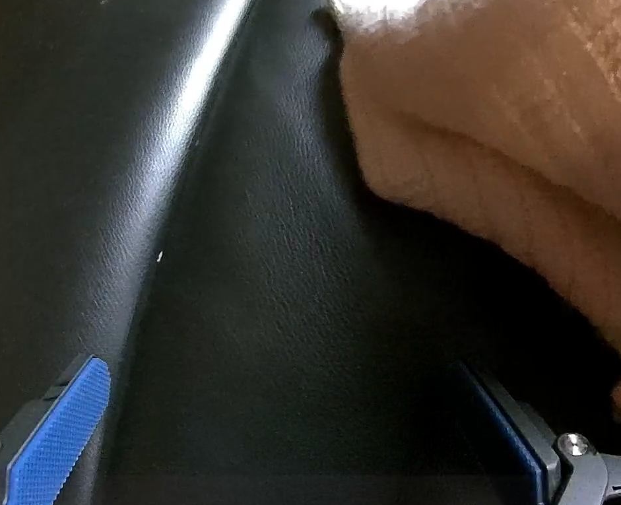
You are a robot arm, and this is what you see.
the surface at (365,325) distance to camera = 140 mm
true distance the surface at (289,140) to the surface at (115,22) = 174 mm
the surface at (289,140) z distance from camera = 173 mm
